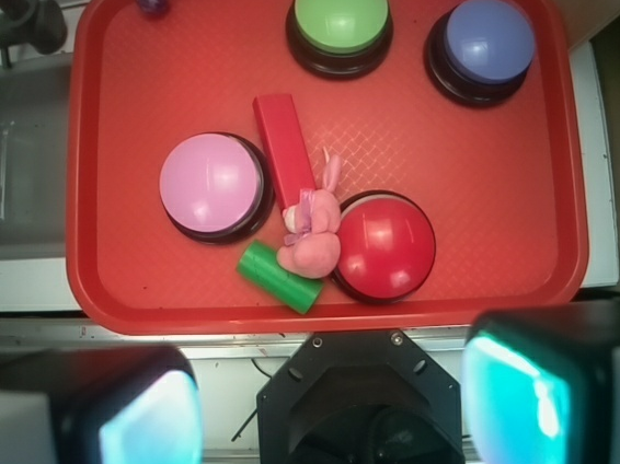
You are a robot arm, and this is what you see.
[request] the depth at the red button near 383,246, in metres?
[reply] 0.251 m
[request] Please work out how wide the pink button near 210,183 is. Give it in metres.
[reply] 0.076 m
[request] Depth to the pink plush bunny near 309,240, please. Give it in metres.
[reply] 0.228 m
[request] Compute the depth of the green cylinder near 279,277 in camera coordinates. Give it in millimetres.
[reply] 253 mm
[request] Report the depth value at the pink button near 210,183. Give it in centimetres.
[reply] 25.1 cm
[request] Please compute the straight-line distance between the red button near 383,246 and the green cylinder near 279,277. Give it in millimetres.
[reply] 75 mm
